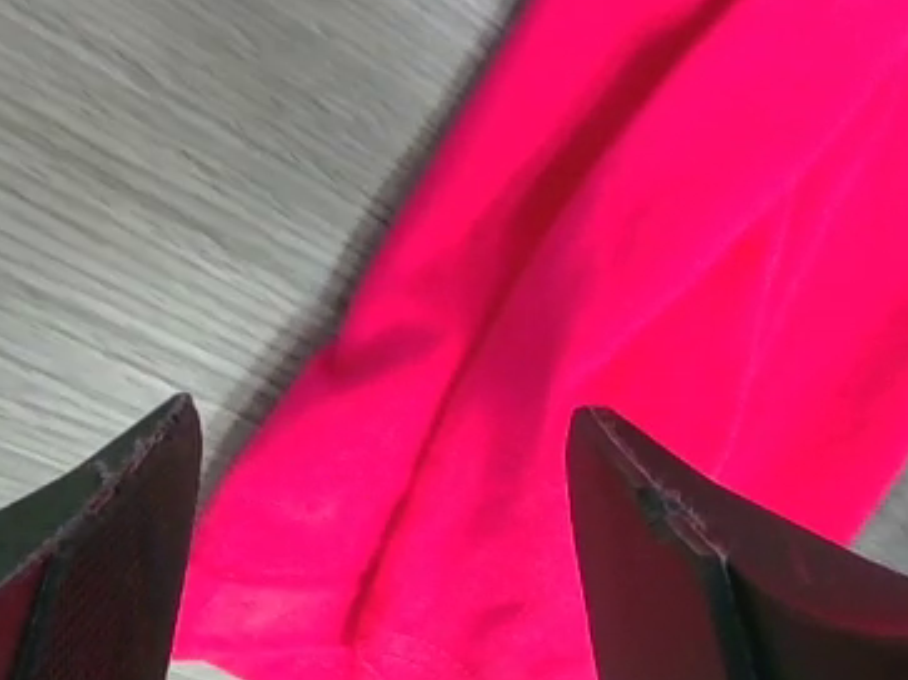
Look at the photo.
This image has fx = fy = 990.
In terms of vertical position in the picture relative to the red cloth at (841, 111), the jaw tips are further down.
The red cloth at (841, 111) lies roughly 114 mm from the fingertips.
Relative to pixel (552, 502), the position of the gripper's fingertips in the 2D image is higher.
